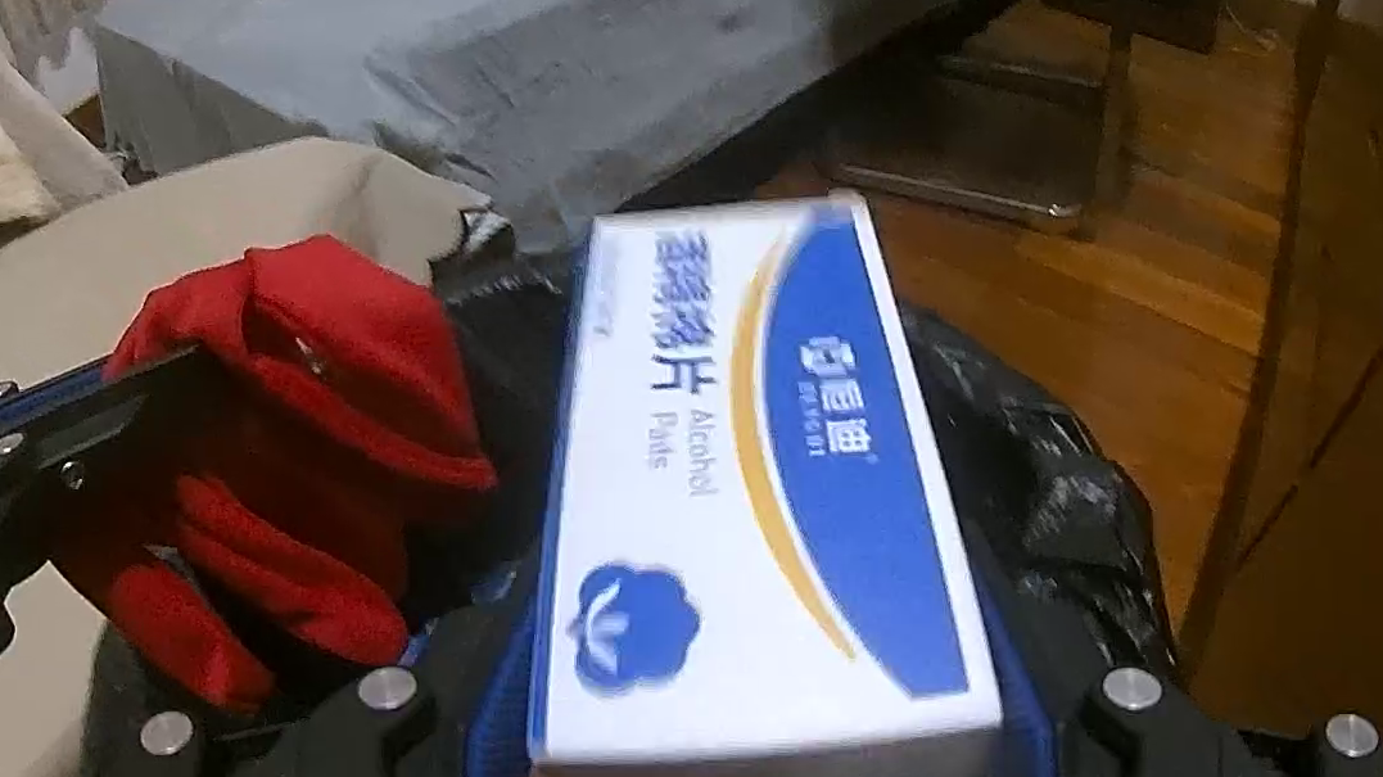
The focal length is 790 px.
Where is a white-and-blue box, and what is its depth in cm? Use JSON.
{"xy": [754, 602], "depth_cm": 9.0}
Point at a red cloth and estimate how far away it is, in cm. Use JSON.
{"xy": [340, 439], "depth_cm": 13.8}
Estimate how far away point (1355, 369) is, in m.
0.446
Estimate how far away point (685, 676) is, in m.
0.084
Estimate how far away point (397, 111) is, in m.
0.685
